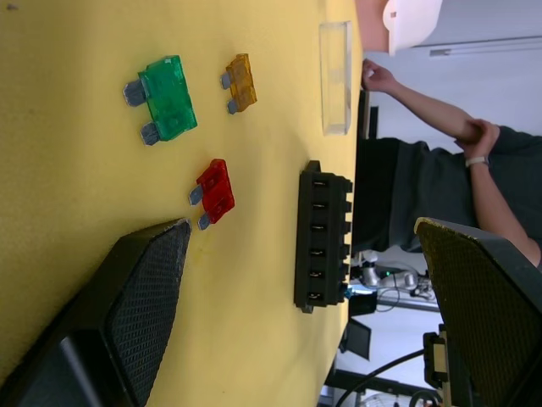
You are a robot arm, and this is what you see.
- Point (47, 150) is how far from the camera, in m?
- Approximately 0.060 m.
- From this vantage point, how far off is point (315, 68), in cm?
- Maybe 26.4 cm.
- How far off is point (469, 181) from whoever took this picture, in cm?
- Estimated at 89.2 cm.
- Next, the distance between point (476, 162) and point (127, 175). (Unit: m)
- approx 1.000 m
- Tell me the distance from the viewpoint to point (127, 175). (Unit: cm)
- The depth is 7.9 cm.
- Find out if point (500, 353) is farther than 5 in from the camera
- No.
